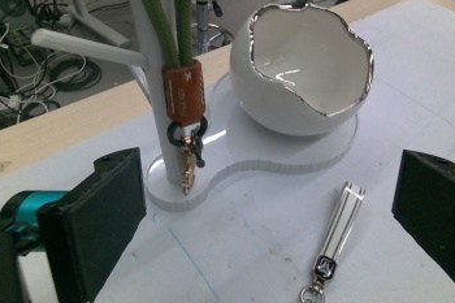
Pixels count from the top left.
Input: how wide would u say the brown leather tag at column 183, row 82 is
(Unit: cm) Tell me briefly.
Output: Just about 2.0 cm.
Input: How much is the distance from the brown leather tag at column 183, row 82 to the silver keychain at column 349, row 204? (Unit: cm) Answer in a sentence.
Output: My estimate is 17.1 cm.
Input: Find the depth of the silver keychain at column 349, row 204. (Unit: cm) Tell me briefly.
Output: 23.7 cm, roughly.
